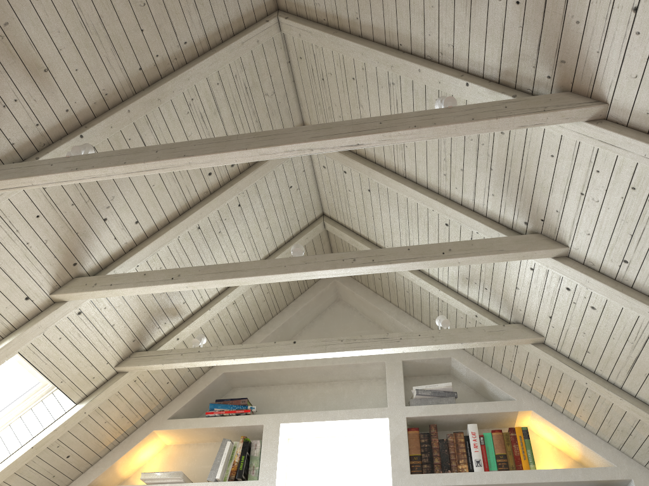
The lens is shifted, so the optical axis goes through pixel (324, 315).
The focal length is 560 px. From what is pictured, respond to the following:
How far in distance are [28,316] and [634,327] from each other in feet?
8.00

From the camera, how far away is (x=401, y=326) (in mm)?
3399

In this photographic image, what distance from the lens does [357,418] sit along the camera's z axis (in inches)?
120

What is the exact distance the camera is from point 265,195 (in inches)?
115

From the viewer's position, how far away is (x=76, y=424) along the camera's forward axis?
288 centimetres

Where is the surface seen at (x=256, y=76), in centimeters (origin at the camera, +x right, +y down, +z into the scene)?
(-31, -107, 250)

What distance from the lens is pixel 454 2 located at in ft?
5.74

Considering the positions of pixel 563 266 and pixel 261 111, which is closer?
pixel 563 266

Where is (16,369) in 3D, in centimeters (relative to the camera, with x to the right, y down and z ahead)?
(-153, 27, 276)

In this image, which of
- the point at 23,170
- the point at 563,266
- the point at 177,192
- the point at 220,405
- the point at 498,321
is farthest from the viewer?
the point at 220,405

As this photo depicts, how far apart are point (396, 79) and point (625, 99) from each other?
88 cm

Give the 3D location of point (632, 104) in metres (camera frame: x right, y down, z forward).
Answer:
(0.86, -0.59, 1.55)

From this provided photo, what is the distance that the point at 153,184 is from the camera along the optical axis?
2.43 meters

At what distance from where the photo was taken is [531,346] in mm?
2605

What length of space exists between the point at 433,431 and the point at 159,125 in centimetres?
200

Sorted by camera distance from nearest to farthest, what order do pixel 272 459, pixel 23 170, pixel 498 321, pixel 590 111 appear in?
pixel 590 111, pixel 23 170, pixel 498 321, pixel 272 459

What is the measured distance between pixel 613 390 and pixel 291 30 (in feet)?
6.76

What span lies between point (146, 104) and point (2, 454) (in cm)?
181

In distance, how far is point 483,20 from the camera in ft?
5.62

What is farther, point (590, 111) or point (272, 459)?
point (272, 459)

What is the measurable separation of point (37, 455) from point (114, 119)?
1738 millimetres

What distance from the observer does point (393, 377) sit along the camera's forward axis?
3.16m
